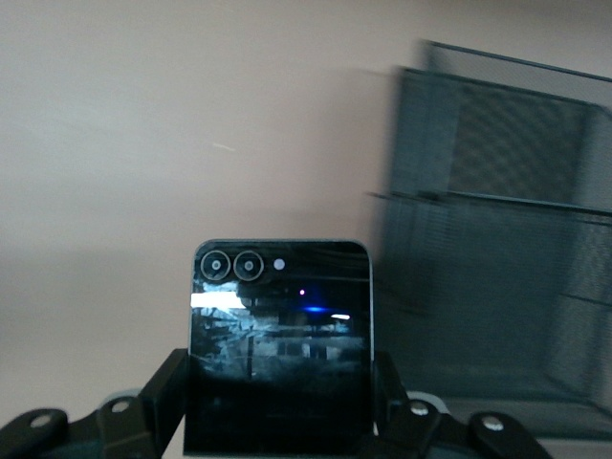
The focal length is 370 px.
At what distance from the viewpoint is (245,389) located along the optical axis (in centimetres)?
14.2

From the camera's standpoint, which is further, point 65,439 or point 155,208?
point 155,208

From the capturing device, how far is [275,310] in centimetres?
14.8

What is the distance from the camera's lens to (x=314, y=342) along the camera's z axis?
14.5cm

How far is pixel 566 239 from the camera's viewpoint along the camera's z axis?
422 millimetres

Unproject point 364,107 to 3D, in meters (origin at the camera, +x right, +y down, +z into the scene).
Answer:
(0.059, -0.129, 0.386)

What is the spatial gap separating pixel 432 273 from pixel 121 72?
0.371m

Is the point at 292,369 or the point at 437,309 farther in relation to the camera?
the point at 437,309

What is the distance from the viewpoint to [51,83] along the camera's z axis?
13.47 inches

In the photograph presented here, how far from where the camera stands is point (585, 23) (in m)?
0.415

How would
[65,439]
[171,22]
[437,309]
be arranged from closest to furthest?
1. [65,439]
2. [171,22]
3. [437,309]

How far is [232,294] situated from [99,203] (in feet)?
0.901

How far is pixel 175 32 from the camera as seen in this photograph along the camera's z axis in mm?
354

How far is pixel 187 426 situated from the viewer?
140 millimetres

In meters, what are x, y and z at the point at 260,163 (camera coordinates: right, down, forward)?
(-0.049, -0.069, 0.376)

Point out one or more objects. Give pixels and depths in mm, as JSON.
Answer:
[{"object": "small squarish black phone", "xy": [277, 335], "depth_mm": 146}, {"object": "basket", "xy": [498, 239], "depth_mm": 407}]

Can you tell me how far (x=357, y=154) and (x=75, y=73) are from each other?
0.282 meters

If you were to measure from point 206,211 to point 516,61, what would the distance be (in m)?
0.377
